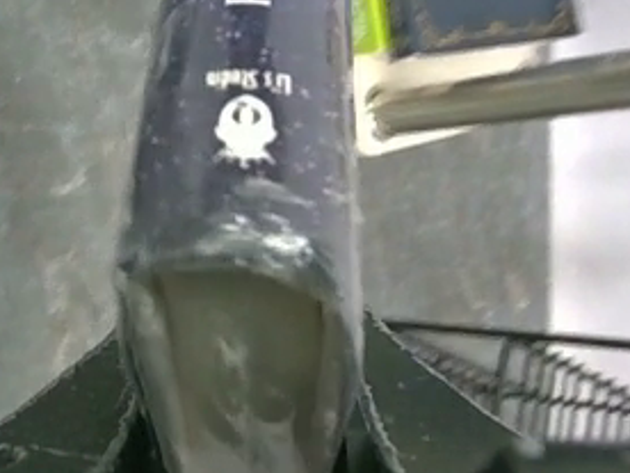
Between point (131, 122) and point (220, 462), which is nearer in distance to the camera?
point (220, 462)

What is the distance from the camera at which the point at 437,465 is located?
7.3 cm

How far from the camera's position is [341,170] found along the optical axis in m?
0.075

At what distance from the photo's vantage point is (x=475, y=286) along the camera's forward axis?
0.665 meters

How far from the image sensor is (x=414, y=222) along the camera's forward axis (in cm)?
61.3

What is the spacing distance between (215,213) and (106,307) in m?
0.378

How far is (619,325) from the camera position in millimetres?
740

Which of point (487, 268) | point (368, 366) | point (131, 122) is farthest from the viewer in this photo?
point (487, 268)

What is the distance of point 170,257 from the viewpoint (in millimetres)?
68

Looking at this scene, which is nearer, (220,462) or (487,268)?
(220,462)

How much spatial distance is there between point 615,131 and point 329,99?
0.717 metres

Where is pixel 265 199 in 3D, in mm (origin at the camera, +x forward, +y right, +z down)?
(70, -4, -3)

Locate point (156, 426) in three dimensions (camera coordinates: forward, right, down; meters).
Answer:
(0.080, -0.014, 0.017)

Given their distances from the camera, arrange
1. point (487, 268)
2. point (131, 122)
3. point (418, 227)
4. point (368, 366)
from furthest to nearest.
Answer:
point (487, 268) > point (418, 227) > point (131, 122) > point (368, 366)

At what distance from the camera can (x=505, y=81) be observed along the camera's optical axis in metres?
0.422

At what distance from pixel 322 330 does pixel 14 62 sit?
1.193 ft

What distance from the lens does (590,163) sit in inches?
29.99

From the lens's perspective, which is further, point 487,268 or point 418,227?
point 487,268

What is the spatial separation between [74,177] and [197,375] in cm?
36.4

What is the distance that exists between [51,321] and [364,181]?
9.29 inches

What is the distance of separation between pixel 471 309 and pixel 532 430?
12.0cm

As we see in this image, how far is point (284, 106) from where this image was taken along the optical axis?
0.075m

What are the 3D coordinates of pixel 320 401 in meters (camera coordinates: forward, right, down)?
(0.077, 0.000, 0.014)
